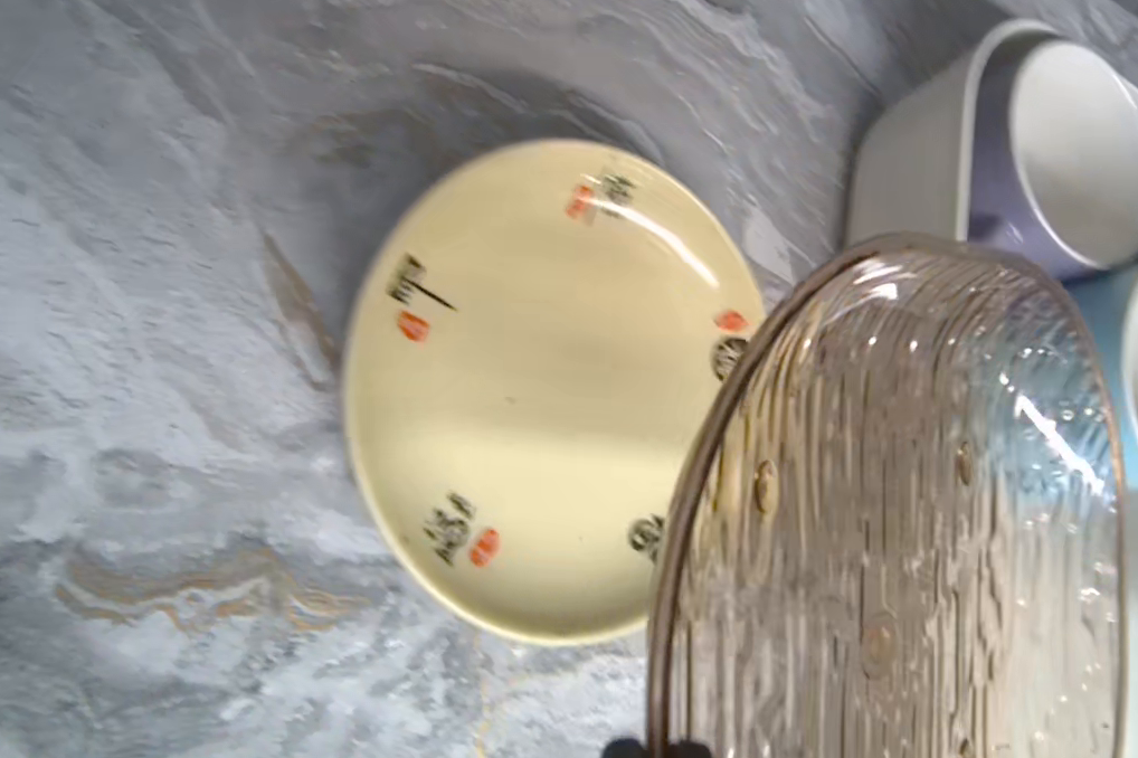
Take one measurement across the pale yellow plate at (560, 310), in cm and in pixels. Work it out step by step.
Real size ≈ 14.5 cm
Edges: (445, 603), (622, 151)
Apparent size = √((622 − 445)² + (603 − 151)²) = 485 px
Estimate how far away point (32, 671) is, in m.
0.201
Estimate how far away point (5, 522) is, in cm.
20.1
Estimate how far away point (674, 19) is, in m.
0.318
